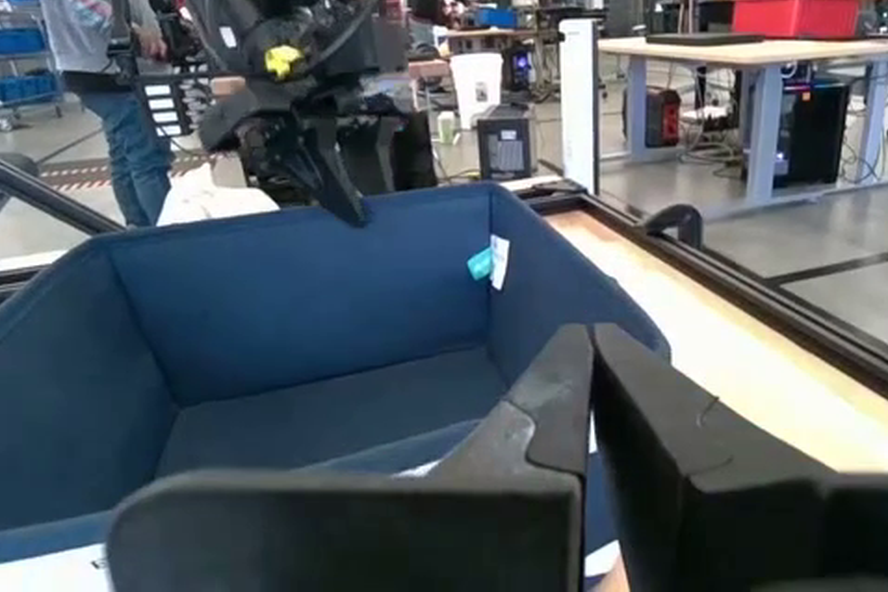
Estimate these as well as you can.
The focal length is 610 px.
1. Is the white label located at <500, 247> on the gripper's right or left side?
Left for the white label located at <500, 247>.
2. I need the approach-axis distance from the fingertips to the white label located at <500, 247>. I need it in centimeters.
Close to 32.2 cm.
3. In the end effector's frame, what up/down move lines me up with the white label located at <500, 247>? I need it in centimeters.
It's 9.3 cm down in the gripper's frame.
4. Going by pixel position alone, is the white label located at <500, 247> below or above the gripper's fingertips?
In the frame, the white label located at <500, 247> is above the gripper's fingertips.
